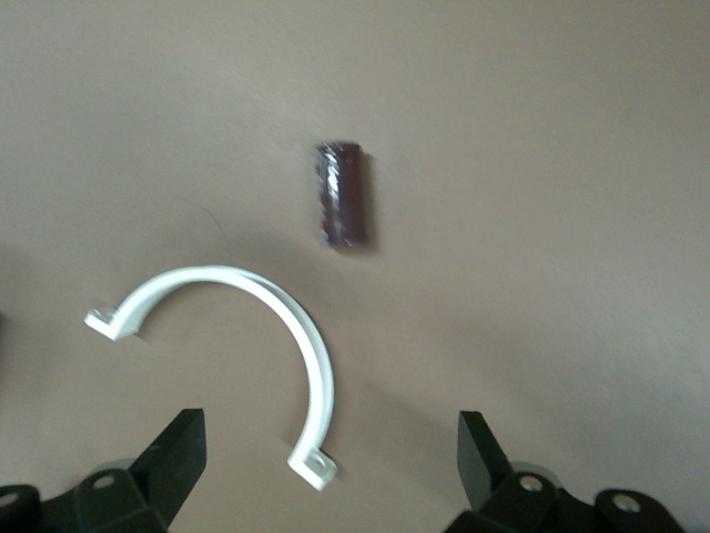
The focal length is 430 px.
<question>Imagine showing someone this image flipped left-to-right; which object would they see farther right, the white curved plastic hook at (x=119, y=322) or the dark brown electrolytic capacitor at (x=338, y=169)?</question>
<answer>the white curved plastic hook</answer>
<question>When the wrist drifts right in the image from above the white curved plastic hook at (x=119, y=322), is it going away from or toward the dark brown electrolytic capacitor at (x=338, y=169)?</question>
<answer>toward</answer>
